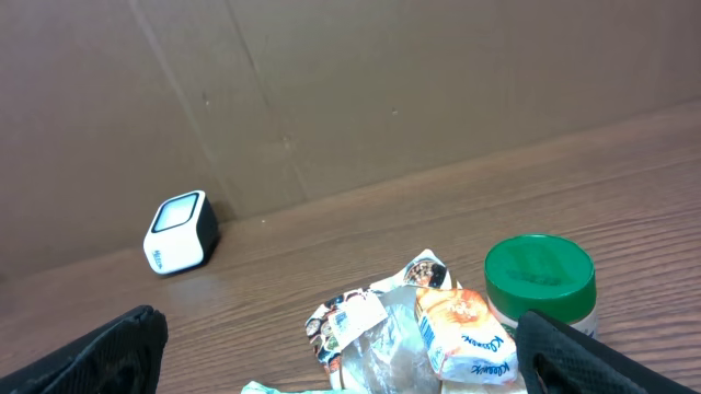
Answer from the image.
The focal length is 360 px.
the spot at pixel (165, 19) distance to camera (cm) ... 54.6
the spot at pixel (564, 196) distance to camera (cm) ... 42.8
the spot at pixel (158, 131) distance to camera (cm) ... 63.0
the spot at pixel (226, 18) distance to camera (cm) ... 53.9
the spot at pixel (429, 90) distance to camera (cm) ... 56.9
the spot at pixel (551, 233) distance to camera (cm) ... 37.6
